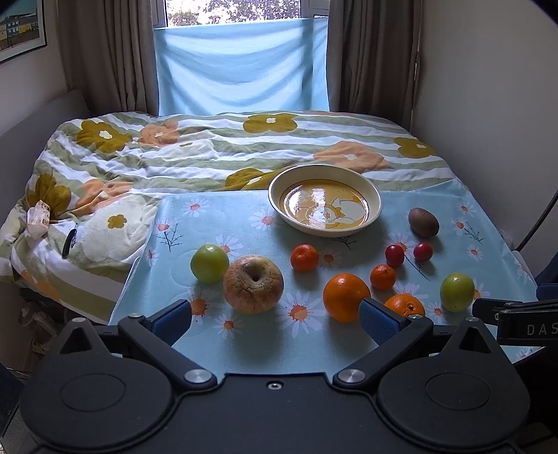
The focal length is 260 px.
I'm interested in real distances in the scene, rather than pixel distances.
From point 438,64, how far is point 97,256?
1733 millimetres

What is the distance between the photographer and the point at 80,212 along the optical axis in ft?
2.52

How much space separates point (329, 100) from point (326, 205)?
1338 millimetres

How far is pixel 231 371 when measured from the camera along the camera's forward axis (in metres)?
0.27

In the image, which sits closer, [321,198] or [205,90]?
[321,198]

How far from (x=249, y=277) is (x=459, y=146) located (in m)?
1.24

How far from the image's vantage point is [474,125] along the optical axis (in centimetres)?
81.6

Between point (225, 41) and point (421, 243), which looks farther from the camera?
point (225, 41)

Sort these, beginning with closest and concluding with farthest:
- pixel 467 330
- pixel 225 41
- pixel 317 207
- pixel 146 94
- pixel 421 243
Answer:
pixel 467 330, pixel 421 243, pixel 317 207, pixel 225 41, pixel 146 94

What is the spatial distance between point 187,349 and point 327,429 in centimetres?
28.0

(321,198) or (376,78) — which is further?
(376,78)

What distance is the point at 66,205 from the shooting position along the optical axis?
0.76 metres

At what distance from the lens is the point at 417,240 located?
1.306 ft

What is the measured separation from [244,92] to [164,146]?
2.309ft

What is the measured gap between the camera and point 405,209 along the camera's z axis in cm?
45.6

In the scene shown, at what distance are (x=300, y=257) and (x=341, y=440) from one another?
1.010 feet

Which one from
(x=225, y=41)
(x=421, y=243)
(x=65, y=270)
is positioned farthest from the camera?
(x=225, y=41)

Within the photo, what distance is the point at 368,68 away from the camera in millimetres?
1229

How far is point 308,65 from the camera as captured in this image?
1.37 metres

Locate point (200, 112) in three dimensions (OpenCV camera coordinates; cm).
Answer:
(-49.8, -86.6, 153.7)

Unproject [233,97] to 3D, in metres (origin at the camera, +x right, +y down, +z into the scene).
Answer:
(-0.270, -0.937, 1.483)

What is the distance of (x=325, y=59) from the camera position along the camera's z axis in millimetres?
1256

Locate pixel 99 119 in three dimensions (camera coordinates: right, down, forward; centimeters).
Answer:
(-95.8, -66.9, 106.9)
